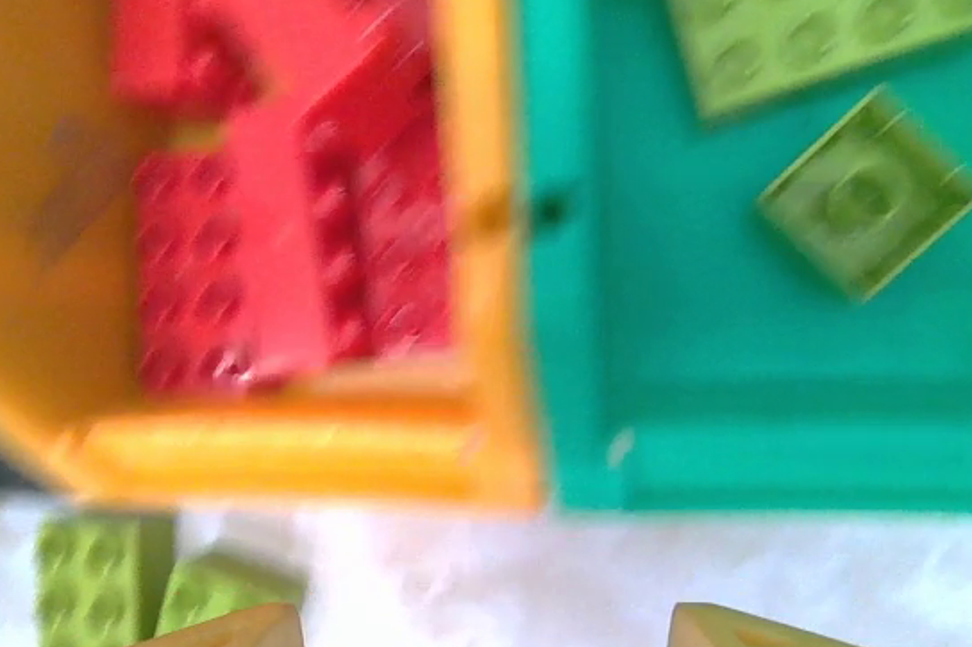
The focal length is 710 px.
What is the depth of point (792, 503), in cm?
14.3
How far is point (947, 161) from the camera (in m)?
0.146
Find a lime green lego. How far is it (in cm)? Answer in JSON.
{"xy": [779, 16], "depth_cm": 15.1}
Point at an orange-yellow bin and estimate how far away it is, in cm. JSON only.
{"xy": [22, 344], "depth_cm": 15.1}
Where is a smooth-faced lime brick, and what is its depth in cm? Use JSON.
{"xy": [876, 192], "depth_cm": 15.0}
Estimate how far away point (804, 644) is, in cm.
7.7
